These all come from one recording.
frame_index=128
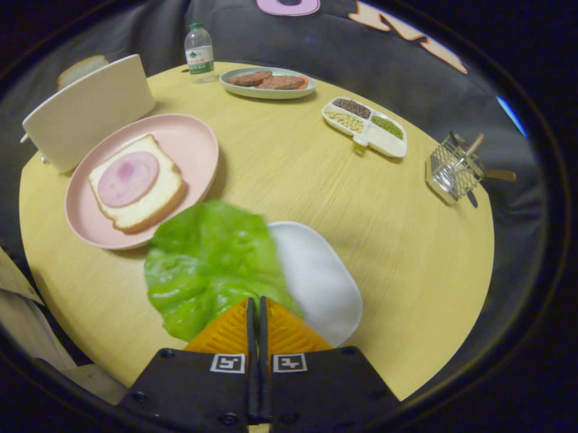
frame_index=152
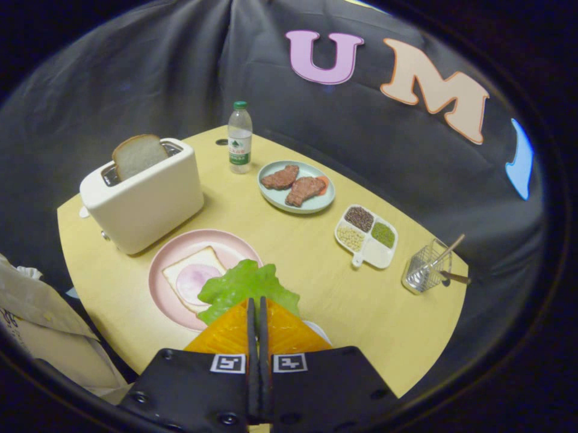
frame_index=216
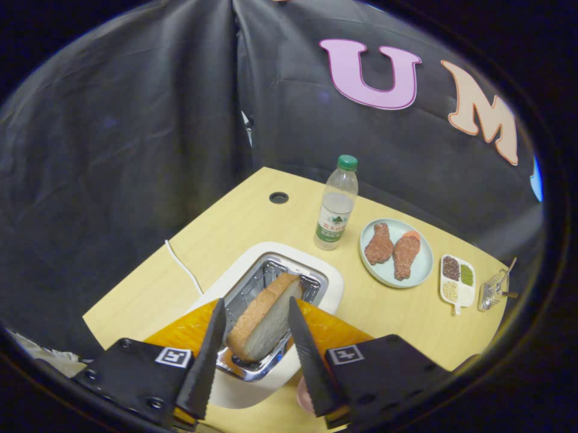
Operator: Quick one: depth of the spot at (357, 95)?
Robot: About 45.5 centimetres.
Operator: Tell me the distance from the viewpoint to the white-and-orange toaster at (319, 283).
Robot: About 19.4 centimetres.
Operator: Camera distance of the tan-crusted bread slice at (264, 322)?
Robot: About 11.7 centimetres.
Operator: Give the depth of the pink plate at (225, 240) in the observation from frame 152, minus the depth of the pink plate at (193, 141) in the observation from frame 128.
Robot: 13.4 centimetres.
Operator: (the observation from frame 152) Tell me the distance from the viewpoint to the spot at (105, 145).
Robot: About 50.7 centimetres.
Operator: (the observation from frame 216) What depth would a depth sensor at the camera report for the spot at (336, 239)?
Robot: About 39.8 centimetres.
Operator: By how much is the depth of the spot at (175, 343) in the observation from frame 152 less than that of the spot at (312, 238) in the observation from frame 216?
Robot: 24.4 centimetres.
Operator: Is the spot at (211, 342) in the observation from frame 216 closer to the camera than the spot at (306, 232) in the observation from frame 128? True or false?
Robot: True.
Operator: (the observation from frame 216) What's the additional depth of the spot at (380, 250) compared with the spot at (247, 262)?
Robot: About 19.6 centimetres.
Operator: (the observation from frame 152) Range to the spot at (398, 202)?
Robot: About 64.0 centimetres.
